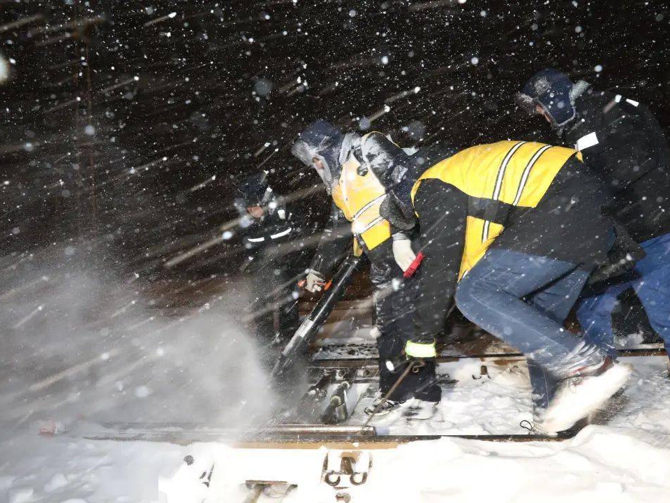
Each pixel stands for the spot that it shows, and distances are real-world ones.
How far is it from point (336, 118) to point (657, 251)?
4.74m

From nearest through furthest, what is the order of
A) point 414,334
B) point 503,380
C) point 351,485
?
1. point 351,485
2. point 414,334
3. point 503,380

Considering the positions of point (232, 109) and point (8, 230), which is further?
point (232, 109)

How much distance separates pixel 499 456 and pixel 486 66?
5.39 metres

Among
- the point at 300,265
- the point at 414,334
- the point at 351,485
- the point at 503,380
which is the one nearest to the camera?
the point at 351,485

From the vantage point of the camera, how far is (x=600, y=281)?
2.63m

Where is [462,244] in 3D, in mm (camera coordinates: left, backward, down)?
(-639, -2025, -37)

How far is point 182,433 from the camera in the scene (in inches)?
99.1

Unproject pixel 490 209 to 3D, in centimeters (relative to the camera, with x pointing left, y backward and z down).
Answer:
(-76, -197, -20)

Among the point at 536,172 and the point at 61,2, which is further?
the point at 61,2

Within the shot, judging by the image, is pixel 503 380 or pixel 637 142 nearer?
pixel 637 142

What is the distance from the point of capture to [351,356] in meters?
4.23

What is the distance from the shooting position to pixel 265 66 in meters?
5.95

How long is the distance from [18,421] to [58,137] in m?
3.48

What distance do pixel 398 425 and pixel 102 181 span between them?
17.4 feet

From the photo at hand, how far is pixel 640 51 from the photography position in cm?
515

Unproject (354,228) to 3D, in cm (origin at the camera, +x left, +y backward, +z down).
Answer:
(-14, -298, -17)

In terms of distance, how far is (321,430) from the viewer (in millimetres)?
2333

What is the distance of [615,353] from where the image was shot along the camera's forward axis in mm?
2714

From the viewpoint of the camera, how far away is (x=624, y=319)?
12.6 ft

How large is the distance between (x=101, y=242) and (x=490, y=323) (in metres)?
5.70

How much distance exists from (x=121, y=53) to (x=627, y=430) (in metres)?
6.50

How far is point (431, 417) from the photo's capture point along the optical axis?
2.59 metres
